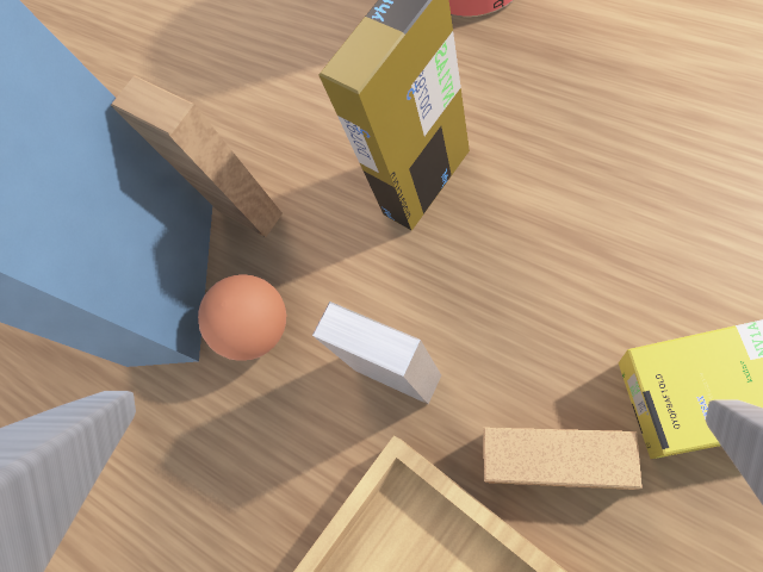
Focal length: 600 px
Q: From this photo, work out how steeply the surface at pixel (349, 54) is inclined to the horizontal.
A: ~0 deg
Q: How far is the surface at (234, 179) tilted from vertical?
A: ~0 deg
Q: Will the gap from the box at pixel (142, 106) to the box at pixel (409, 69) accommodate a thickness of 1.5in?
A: Yes
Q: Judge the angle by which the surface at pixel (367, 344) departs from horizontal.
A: ~0 deg
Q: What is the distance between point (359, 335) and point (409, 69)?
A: ~4.1in
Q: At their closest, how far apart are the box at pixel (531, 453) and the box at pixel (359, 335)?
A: ~1.2in
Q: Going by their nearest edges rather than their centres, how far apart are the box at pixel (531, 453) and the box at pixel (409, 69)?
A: ~4.3in
